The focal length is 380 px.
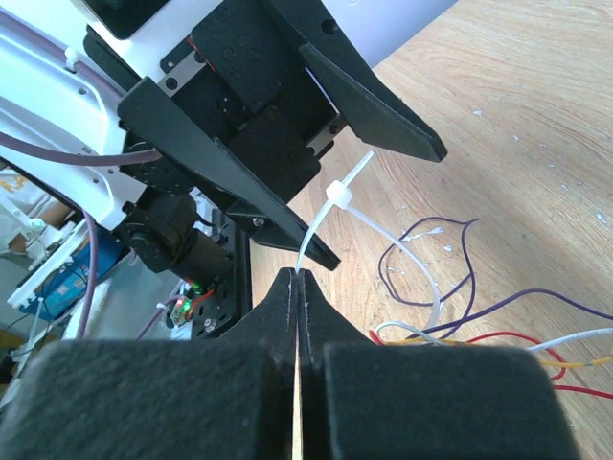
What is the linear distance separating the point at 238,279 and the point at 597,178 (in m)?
0.36

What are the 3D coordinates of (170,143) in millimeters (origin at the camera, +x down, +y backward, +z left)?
(-39, -163, 60)

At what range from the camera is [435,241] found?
1.045ft

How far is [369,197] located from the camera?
0.41m

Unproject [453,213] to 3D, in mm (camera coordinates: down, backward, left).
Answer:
(-16, -325, -125)

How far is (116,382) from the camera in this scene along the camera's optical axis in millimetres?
31

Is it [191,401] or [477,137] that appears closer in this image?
[191,401]

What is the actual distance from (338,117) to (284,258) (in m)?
0.24

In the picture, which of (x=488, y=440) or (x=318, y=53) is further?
(x=318, y=53)

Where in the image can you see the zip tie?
(340,192)

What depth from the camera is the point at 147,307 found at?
1.928 feet

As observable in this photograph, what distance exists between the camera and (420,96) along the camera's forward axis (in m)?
0.48

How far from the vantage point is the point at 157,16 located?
0.544 ft

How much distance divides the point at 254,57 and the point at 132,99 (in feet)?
0.20

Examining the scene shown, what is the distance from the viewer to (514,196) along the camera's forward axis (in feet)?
0.97

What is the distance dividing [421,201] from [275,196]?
232mm

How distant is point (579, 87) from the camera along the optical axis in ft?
1.06

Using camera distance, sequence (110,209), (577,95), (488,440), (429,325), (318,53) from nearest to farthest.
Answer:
(488,440)
(318,53)
(429,325)
(577,95)
(110,209)
